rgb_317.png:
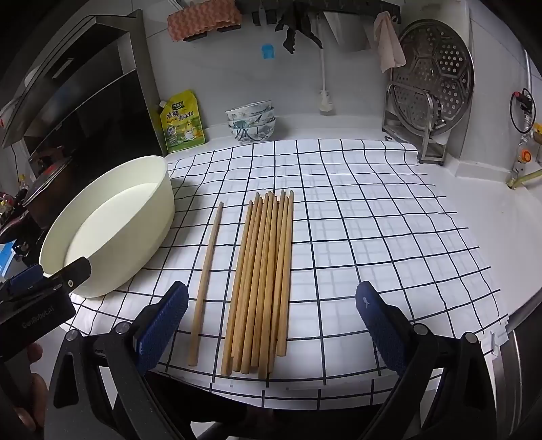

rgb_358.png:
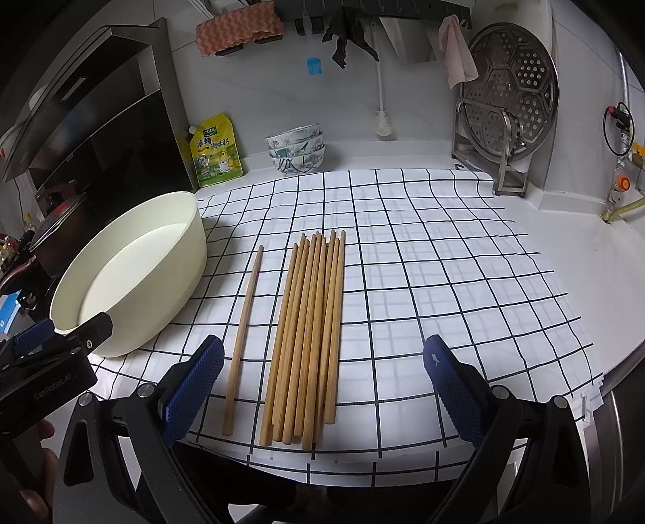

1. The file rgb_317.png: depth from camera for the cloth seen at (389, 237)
about 23.9cm
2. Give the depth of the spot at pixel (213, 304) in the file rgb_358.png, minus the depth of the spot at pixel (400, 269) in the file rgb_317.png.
6.0cm
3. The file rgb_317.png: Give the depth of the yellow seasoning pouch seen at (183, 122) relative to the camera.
about 51.4cm
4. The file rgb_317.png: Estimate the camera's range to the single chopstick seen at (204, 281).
about 22.1cm
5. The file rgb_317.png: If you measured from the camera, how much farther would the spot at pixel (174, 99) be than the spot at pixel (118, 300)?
about 27.0cm
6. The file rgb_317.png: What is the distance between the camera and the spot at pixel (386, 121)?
about 49.8cm
